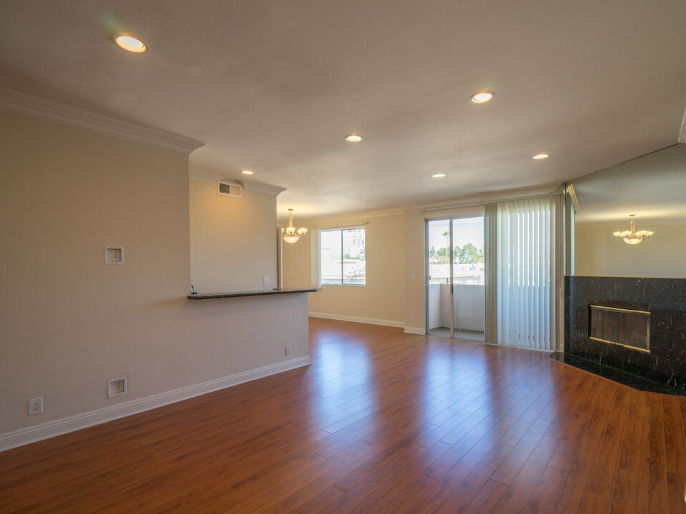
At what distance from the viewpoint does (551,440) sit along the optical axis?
2639 millimetres

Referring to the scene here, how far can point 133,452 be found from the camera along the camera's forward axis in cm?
262

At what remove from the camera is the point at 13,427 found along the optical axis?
273 centimetres

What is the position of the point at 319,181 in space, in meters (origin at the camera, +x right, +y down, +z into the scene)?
(-0.33, -1.11, 5.29)

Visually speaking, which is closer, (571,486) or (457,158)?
(571,486)

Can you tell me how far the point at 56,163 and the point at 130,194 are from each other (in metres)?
0.56

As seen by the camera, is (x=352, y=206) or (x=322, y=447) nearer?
(x=322, y=447)

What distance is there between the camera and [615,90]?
2427 mm

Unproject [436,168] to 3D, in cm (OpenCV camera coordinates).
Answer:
(119, -113, 450)

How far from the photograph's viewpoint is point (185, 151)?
3725mm

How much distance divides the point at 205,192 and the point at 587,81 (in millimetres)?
4431

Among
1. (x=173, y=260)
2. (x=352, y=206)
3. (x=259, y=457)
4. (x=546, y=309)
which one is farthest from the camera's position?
(x=352, y=206)

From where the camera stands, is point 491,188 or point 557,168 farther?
point 491,188

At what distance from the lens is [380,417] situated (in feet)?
10.2

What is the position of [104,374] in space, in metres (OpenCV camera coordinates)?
(-2.03, 1.00, 3.15)

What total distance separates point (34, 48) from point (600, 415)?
491cm

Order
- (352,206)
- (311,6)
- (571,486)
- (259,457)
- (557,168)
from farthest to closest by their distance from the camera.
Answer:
1. (352,206)
2. (557,168)
3. (259,457)
4. (571,486)
5. (311,6)

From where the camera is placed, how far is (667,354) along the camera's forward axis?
12.4 ft

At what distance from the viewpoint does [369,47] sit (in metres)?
2.04

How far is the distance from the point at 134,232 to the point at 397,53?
2.74 m

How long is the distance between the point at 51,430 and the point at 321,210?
19.9 ft

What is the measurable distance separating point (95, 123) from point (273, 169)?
195 cm

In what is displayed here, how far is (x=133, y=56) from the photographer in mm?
2205
